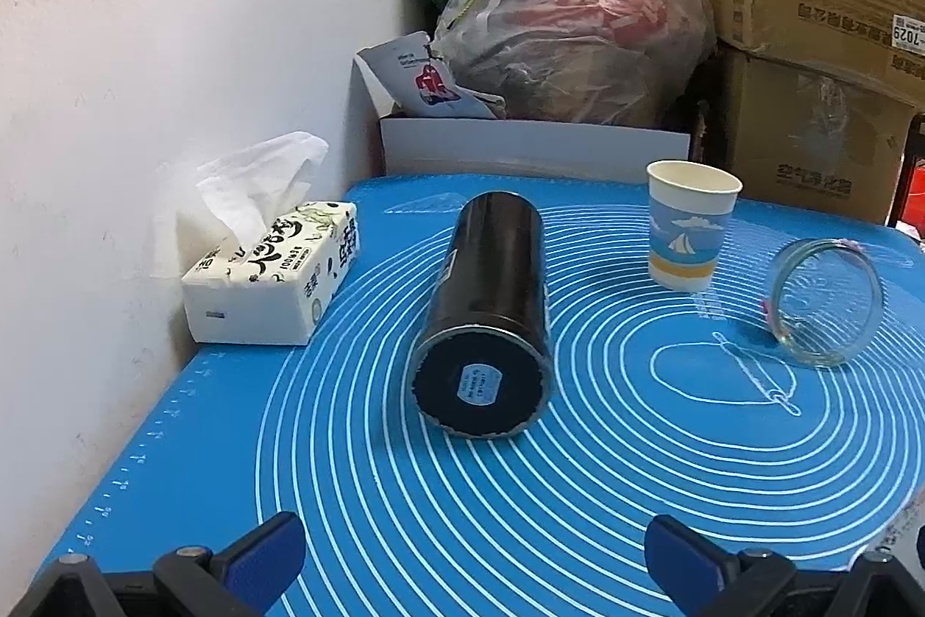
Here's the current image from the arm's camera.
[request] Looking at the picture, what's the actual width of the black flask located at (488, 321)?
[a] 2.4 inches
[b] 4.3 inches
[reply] a
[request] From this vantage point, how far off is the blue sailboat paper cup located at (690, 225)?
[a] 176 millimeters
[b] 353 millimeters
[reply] b
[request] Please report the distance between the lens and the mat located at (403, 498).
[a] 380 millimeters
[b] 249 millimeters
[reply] b
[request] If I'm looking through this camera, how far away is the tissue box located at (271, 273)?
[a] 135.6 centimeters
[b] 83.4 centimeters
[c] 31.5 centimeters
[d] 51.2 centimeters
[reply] c
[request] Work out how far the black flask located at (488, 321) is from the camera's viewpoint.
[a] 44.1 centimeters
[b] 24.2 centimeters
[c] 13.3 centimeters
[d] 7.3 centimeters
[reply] b
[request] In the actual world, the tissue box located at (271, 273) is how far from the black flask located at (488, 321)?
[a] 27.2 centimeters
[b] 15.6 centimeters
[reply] b
